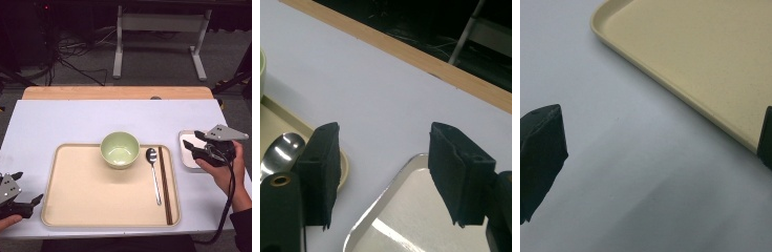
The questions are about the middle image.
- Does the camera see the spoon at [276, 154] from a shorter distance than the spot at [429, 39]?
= yes
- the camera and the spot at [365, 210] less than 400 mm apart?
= yes
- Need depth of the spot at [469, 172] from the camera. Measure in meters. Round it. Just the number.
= 0.07
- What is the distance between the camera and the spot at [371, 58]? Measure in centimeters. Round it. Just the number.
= 38
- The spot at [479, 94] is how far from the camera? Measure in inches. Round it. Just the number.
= 17
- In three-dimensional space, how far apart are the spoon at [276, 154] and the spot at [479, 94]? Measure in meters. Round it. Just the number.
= 0.35
